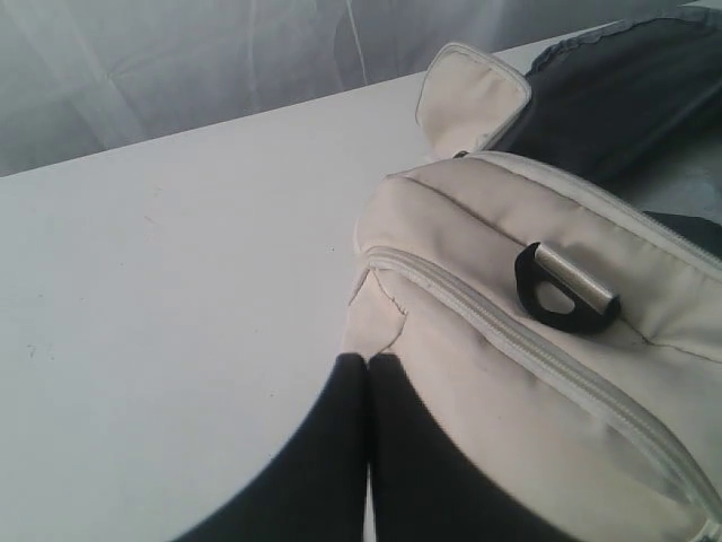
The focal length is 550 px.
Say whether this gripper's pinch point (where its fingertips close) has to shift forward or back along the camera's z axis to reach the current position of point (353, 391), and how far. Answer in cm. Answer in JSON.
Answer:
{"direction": "back", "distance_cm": 2.3}

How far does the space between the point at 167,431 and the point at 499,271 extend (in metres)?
0.295

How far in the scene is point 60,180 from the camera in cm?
67.2

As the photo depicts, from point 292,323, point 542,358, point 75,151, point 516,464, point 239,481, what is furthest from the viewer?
point 75,151

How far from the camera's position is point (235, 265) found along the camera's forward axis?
52.9cm

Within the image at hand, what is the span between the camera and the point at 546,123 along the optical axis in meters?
0.462

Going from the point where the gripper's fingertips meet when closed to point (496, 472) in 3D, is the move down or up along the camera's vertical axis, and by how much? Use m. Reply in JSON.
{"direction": "down", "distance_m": 0.092}

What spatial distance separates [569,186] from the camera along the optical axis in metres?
0.259

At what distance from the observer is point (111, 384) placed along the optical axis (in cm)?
45.8

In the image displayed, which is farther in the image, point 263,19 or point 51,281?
point 263,19

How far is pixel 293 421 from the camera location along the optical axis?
1.345 ft

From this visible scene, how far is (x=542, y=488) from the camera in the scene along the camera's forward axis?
0.933 ft

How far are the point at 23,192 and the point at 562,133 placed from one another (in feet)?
1.985

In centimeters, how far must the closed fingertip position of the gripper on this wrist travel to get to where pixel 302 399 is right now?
31.6

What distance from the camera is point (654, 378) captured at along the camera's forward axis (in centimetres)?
20.7

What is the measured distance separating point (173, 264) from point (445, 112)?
295mm

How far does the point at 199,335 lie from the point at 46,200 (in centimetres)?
31.0

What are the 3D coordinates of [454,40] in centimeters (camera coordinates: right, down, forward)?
(13.1, -28.4, 77.1)

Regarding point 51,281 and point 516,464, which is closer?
point 516,464

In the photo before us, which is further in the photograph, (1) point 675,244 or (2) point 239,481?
(2) point 239,481

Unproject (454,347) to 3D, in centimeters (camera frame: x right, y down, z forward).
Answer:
(4.2, 4.5, 24.4)

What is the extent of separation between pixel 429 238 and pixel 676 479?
136 millimetres

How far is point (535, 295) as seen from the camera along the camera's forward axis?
0.809 feet

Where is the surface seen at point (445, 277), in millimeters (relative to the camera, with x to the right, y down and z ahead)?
(39, 14, 253)

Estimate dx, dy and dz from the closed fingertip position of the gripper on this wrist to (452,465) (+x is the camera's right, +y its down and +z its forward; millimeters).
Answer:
(11, -2, -44)

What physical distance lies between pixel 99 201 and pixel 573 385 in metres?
0.571

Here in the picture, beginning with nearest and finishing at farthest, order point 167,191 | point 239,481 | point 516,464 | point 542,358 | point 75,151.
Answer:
1. point 542,358
2. point 516,464
3. point 239,481
4. point 167,191
5. point 75,151
